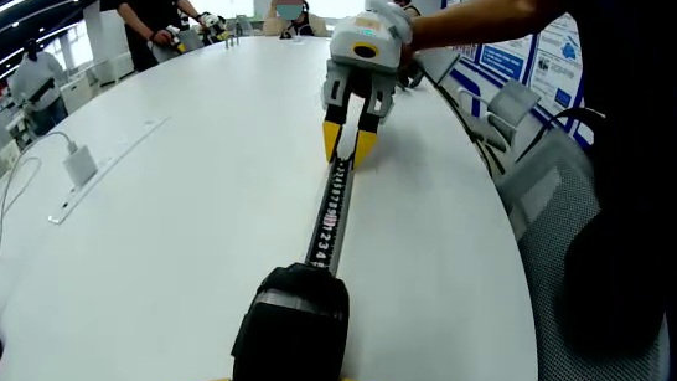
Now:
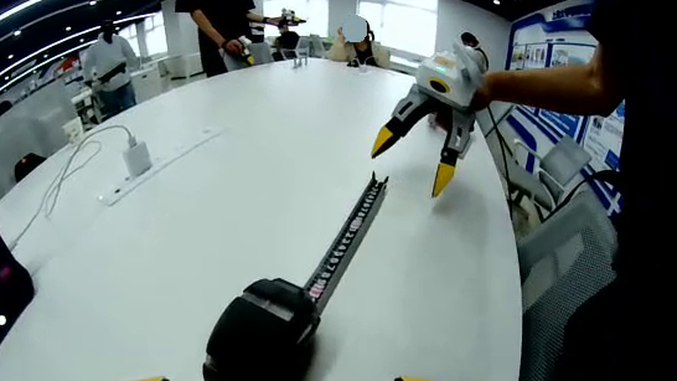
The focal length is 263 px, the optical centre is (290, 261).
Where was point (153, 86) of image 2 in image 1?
[83, 95]
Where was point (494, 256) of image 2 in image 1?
[475, 202]
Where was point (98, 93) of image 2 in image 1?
[30, 115]
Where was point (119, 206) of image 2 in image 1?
[70, 222]
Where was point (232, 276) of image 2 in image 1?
[215, 271]
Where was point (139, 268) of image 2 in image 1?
[107, 287]
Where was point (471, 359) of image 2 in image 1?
[483, 307]
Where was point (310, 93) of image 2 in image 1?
[249, 69]
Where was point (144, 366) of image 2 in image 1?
out of view
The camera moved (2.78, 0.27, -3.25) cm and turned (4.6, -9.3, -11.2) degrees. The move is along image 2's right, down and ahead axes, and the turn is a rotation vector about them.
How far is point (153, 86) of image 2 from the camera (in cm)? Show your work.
In image 1: (83, 95)
Lens distortion: too large to triangulate
Estimated depth ≈ 253.9 cm
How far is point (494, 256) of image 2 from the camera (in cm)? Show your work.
In image 1: (475, 202)
Lens distortion: too large to triangulate
Estimated depth ≈ 28.1 cm
